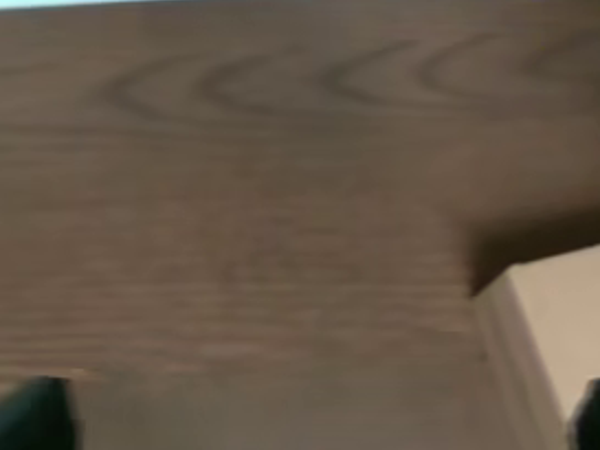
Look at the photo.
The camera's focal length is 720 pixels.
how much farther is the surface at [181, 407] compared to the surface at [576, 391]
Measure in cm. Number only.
8.8
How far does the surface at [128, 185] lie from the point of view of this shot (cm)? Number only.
62.0
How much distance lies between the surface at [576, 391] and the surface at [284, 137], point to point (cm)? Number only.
32.1
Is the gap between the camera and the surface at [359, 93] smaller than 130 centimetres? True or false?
True
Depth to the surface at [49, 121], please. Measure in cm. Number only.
63.8
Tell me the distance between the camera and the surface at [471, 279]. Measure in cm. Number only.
60.2
